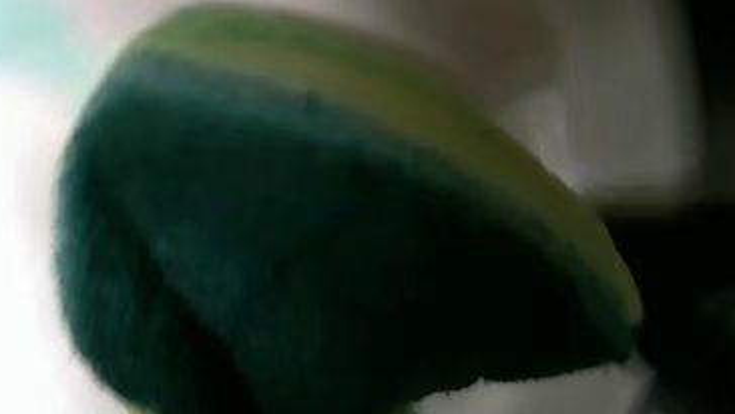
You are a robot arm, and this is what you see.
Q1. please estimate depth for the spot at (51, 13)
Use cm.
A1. 8.1cm.

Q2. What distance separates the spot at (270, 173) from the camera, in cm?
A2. 8.6cm.

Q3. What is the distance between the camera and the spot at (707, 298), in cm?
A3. 10.6cm.

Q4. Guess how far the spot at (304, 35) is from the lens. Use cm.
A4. 9.1cm.

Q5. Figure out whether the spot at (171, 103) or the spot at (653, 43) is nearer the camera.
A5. The spot at (171, 103).

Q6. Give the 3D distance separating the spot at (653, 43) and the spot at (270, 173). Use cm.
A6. 7.4cm.

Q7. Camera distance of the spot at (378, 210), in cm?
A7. 9.0cm.

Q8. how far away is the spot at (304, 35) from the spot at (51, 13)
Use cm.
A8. 3.3cm.

